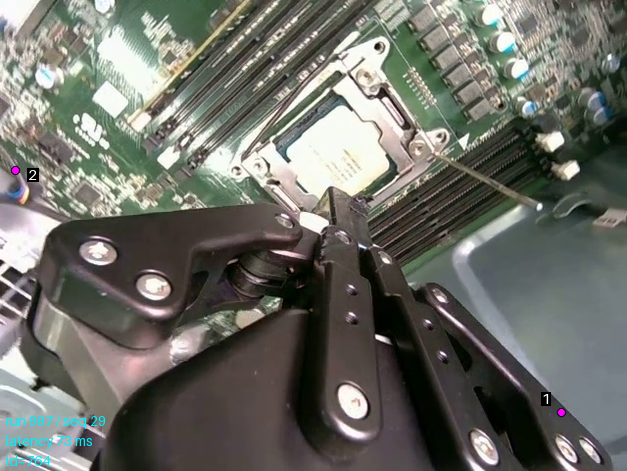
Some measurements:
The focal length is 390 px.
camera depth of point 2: 19.2 cm.
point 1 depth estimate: 8.8 cm.
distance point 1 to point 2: 24.2 cm.
